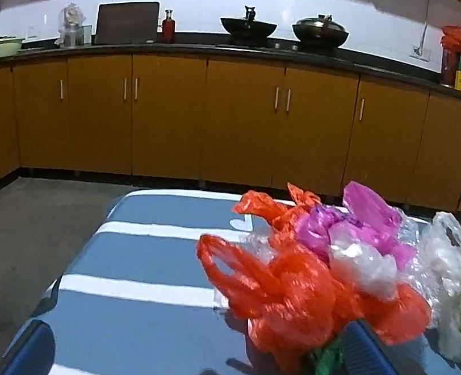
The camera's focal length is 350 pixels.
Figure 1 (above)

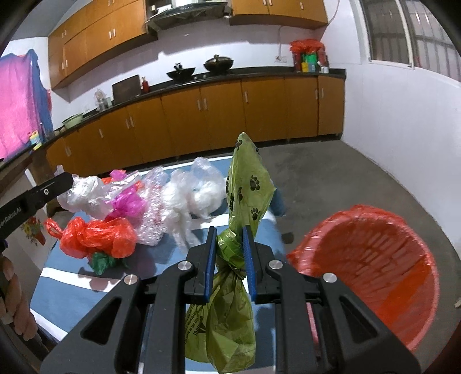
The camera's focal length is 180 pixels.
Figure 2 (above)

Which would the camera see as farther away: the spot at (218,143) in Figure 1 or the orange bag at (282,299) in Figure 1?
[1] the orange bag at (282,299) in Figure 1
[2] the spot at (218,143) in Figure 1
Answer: 2
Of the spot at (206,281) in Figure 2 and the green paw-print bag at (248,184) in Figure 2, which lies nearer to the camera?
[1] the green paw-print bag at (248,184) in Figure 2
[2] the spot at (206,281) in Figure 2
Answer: 2
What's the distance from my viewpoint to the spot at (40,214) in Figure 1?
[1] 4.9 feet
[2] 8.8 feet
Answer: 1
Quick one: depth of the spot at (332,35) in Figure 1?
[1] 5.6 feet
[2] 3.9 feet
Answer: 1
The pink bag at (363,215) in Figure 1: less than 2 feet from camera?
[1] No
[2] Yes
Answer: 2
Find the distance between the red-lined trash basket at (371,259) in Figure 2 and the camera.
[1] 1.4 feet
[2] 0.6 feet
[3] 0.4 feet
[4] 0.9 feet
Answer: 4
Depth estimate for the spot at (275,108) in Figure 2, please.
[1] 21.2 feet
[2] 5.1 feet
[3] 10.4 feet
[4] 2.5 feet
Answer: 2
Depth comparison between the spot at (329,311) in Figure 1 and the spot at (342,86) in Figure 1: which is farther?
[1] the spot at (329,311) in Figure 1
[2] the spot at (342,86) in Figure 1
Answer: 2
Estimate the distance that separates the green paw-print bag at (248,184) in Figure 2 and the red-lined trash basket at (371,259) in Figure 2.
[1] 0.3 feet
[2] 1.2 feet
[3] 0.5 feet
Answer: 2
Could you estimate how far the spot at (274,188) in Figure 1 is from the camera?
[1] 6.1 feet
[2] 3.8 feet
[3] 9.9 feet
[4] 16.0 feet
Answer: 1
